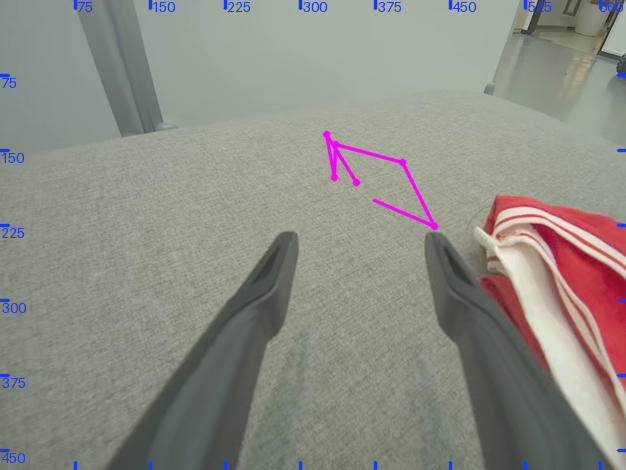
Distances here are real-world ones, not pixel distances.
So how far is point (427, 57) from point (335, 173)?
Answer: Around 666 mm
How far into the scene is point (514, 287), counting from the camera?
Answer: Around 138 mm
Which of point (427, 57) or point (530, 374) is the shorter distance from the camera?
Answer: Point (530, 374)
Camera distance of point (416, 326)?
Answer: Around 143 mm
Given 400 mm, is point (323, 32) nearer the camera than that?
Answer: No
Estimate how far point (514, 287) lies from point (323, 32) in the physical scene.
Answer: Around 597 mm
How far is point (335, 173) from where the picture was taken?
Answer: Around 231 mm
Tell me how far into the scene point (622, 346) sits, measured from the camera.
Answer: Around 114 mm
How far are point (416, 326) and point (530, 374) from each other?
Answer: Around 86 mm
